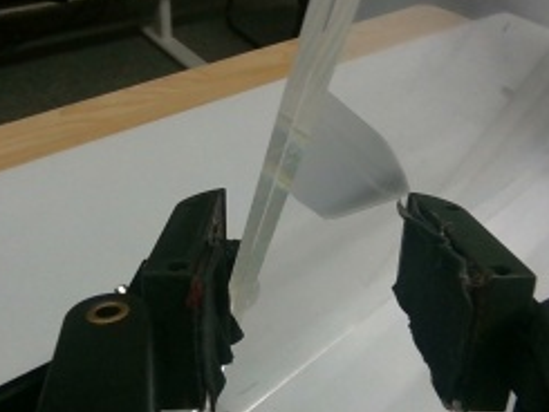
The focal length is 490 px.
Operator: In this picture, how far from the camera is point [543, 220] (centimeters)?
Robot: 29.6
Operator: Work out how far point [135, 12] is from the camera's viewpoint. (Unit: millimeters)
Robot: 2012
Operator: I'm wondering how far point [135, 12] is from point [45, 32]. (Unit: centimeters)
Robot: 37.8
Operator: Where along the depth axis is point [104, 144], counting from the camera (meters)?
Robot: 0.308
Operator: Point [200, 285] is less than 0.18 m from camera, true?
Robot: yes
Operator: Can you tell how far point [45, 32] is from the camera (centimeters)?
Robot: 181.0
